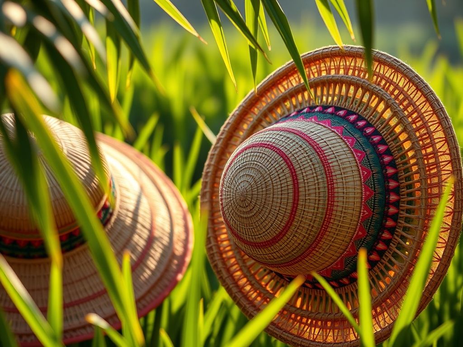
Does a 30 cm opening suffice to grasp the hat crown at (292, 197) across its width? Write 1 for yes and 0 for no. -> 1
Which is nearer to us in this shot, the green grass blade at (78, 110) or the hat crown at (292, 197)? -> It's the green grass blade.
